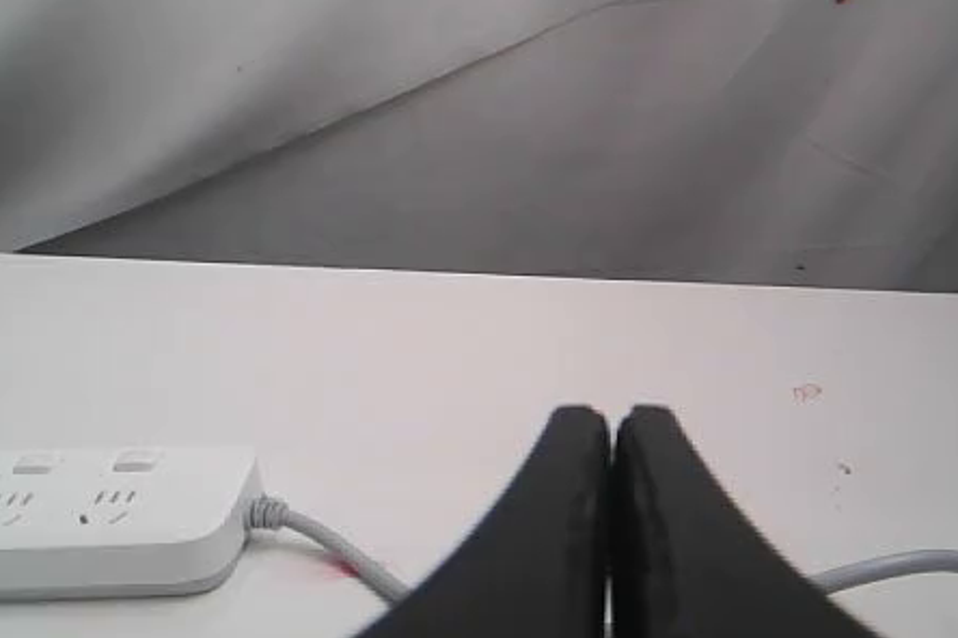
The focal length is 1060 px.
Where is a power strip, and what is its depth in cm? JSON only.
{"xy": [7, 522], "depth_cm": 41.5}
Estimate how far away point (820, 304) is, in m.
0.670
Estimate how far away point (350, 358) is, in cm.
60.8
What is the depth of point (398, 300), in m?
0.675
